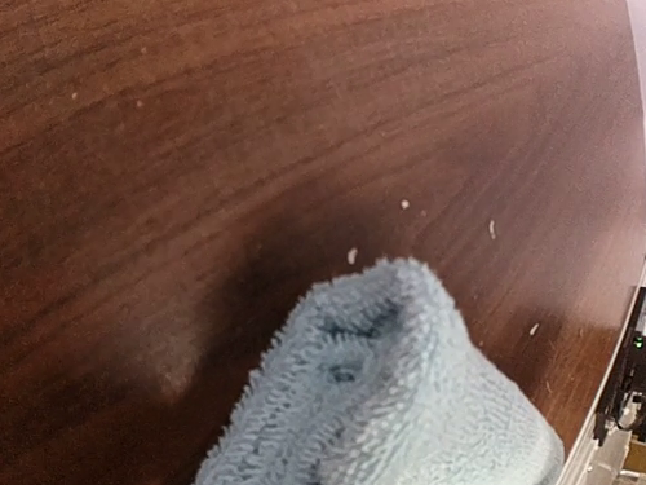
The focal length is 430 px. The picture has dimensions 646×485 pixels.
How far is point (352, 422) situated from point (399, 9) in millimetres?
97

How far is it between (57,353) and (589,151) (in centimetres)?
26.6

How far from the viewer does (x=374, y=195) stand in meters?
0.100

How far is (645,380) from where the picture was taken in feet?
1.120

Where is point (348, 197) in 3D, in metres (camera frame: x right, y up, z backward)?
(0.005, 0.010, -0.095)

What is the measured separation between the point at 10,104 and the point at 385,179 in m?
0.080

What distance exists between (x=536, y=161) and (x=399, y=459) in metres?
0.143

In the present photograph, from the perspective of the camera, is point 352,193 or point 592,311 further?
point 592,311

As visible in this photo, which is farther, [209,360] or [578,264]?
[578,264]

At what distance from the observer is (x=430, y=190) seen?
11.5cm

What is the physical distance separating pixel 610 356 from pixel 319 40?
393mm

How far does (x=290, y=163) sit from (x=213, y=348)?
38 millimetres

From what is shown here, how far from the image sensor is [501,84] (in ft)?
0.453

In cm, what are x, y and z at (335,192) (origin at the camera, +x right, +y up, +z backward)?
(0.3, 1.1, -9.2)

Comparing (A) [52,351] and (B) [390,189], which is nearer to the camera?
(A) [52,351]

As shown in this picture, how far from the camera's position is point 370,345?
7.4cm

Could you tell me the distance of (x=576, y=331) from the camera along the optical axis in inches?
9.12

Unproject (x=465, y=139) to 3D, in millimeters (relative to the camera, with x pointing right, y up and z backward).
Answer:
(43, 32, -124)

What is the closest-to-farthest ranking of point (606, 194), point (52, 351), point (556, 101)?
point (52, 351) < point (556, 101) < point (606, 194)

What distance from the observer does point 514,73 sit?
0.477ft

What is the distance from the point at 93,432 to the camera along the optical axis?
0.200 ft

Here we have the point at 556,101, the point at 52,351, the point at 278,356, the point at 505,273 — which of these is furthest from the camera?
the point at 556,101

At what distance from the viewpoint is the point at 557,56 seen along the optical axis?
17.7cm
